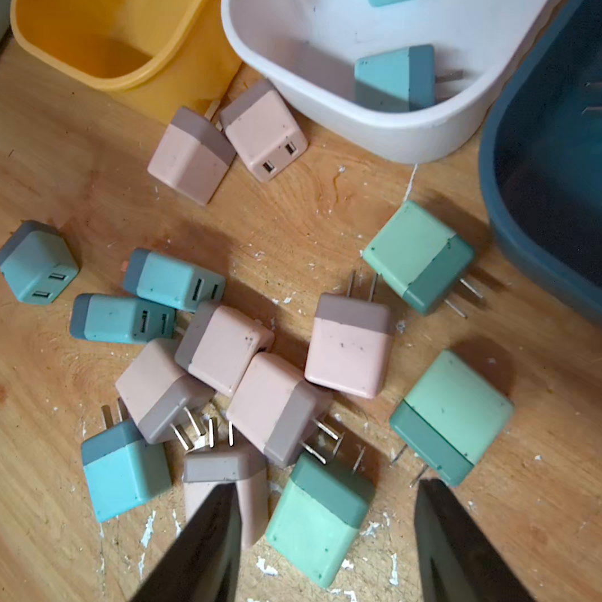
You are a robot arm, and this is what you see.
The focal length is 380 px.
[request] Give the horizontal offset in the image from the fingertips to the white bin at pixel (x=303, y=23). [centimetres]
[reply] From here, 1.9 centimetres to the left.
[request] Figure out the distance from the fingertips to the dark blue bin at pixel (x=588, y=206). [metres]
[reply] roughly 0.192 metres
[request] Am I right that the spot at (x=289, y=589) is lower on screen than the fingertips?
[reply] Yes.
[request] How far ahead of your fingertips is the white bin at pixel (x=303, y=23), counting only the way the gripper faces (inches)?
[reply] 9.7 inches in the pointing direction.
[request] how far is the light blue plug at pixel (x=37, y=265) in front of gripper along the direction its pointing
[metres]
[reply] It's 0.185 metres.
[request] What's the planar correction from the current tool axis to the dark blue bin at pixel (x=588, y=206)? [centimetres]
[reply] The alignment correction needed for the dark blue bin at pixel (x=588, y=206) in the end effector's frame is 13.5 centimetres to the right and 3.4 centimetres up.
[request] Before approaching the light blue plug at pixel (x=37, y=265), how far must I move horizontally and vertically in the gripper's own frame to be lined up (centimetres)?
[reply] Shift 21.0 centimetres to the left and 2.1 centimetres down.
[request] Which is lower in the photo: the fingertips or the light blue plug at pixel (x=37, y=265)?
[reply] In the photo, the fingertips appear lower than the light blue plug at pixel (x=37, y=265).
